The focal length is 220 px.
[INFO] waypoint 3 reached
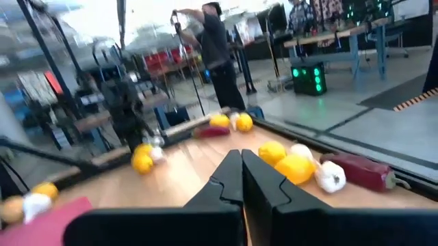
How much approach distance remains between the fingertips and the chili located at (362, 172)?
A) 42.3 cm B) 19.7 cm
B)

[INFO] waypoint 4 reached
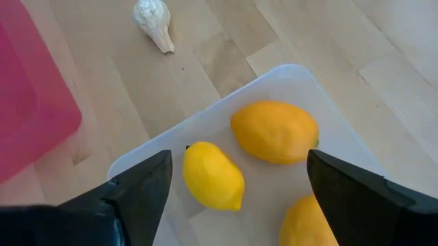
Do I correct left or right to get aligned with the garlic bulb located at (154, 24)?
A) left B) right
A)

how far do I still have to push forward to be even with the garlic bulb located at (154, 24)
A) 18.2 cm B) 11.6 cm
A)

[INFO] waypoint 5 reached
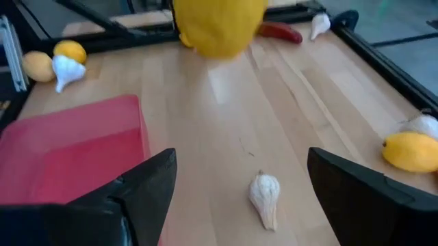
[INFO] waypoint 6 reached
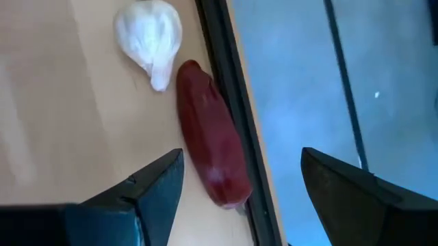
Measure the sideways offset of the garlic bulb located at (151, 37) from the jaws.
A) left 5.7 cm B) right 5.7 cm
A)

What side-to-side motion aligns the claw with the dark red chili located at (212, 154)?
Left 1.4 cm.

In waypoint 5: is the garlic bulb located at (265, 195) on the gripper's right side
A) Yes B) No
A)

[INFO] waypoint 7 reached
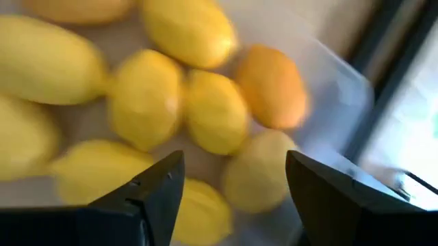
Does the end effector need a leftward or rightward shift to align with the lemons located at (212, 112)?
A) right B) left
B)

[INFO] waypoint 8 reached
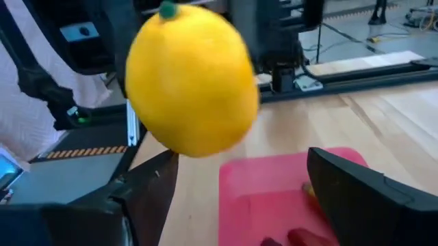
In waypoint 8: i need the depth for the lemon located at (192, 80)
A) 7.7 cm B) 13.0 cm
A)

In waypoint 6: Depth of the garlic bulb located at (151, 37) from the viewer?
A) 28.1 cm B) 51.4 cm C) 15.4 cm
C)

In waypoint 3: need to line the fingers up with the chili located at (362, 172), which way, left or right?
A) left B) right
B)

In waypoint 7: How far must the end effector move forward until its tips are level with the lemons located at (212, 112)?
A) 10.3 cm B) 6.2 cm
B)

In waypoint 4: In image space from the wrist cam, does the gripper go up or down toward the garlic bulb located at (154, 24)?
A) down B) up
B)

